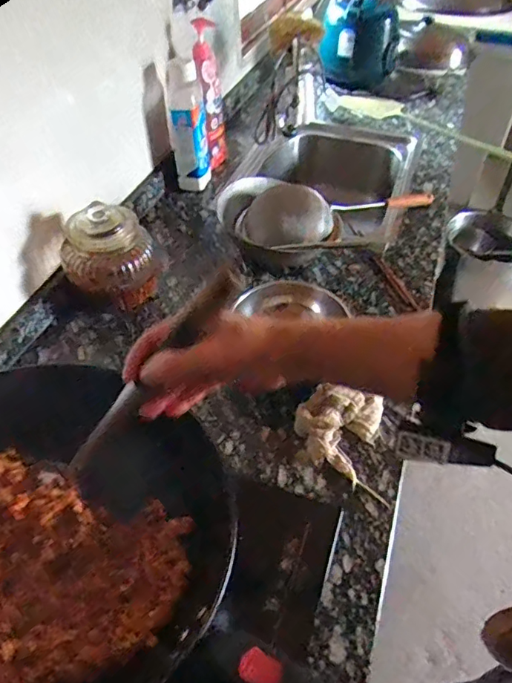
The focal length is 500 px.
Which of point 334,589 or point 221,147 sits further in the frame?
point 221,147

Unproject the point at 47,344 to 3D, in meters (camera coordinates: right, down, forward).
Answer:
(-0.338, 0.006, 0.824)

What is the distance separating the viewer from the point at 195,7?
1.067 metres

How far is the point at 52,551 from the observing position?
0.453 m

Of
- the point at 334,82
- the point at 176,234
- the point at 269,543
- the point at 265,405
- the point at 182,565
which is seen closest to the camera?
the point at 182,565

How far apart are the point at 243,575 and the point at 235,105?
1.285m

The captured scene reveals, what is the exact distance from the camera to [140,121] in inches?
40.85

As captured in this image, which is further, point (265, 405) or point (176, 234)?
point (176, 234)

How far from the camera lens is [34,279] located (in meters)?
0.805

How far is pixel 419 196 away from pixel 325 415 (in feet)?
2.165

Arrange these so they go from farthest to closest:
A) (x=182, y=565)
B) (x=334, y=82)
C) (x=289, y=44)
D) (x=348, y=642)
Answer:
(x=334, y=82) → (x=289, y=44) → (x=348, y=642) → (x=182, y=565)

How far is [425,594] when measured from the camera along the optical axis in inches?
49.20

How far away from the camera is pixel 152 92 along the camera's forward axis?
1.036 metres

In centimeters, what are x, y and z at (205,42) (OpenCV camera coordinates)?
(-10.3, -61.6, 106.5)

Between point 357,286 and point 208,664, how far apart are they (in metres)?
0.637

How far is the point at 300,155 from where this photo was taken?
1.381 m

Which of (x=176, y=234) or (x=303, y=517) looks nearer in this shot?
(x=303, y=517)

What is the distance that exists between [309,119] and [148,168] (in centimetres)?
41.6

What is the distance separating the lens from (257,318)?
73.9cm

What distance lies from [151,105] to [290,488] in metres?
0.828

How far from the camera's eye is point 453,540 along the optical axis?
1251mm

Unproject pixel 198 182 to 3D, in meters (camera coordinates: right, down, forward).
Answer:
(-0.125, -0.344, 1.112)

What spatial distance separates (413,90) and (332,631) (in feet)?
5.051
